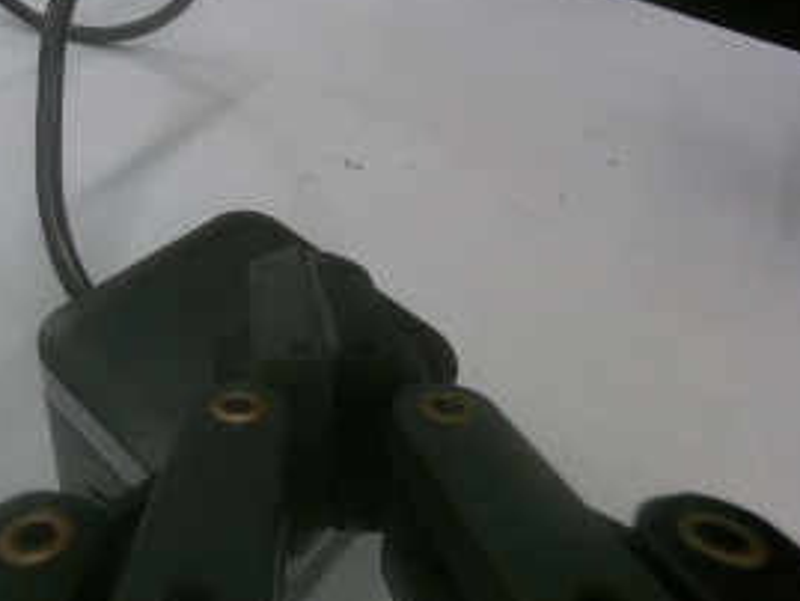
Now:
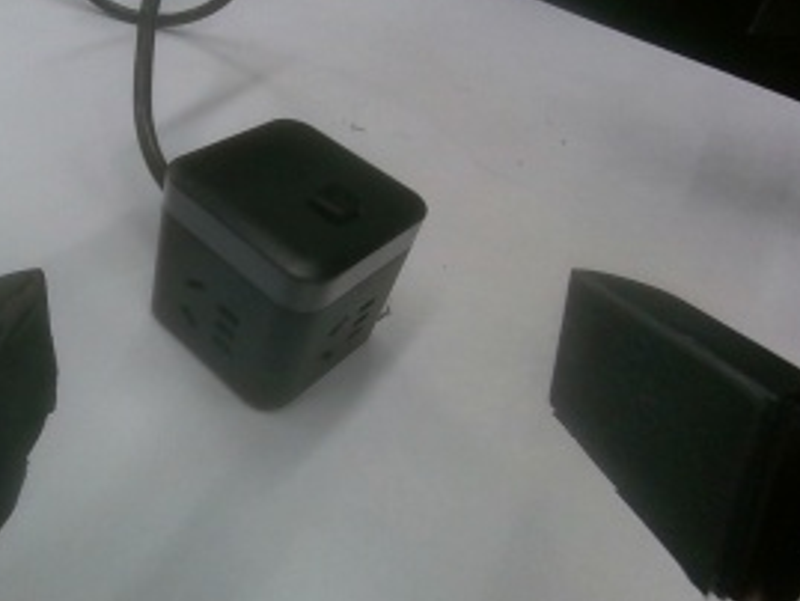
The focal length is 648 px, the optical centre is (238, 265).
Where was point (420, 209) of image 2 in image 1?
[447, 359]
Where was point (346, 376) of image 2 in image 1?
[344, 582]
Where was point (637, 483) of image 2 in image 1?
on the gripper
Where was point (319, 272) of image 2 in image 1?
[280, 539]
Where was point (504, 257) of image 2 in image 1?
[554, 346]
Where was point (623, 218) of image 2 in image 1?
[701, 268]
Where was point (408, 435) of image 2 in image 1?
out of view
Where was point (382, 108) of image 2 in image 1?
[383, 133]
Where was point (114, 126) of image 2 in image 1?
[33, 190]
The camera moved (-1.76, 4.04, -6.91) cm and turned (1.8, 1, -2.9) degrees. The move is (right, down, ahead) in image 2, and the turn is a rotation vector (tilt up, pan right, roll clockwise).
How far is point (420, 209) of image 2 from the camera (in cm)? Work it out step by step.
In image 1: (447, 359)
Lens distortion: small
Without the rotation = (447, 359) rotated by (-1.8, -1, 2.9) degrees = (430, 390)
Disparity in y = 390 − 209 = 181 px
Pixels from centre = 390 − 265 = 125 px
Depth = (focal length × move down − pixels from centre × move ahead) / disparity = (648 × 4.04 − 125 × (-6.91)) / 181 = (2617.92 − (-863.75)) / 181 = 3481.67 / 181 = 19.2 cm
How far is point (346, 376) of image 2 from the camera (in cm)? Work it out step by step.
In image 1: (344, 582)
Lens distortion: small
Without the rotation = (344, 582) rotated by (-1.8, -1, 2.9) degrees = (317, 612)
Disparity in y = 612 − 376 = 236 px
Pixels from centre = 612 − 265 = 347 px
Depth = (focal length × move down − pixels from centre × move ahead) / disparity = (648 × 4.04 − 347 × (-6.91)) / 236 = (2617.92 − (-2397.77)) / 236 = 5015.69 / 236 = 21.3 cm
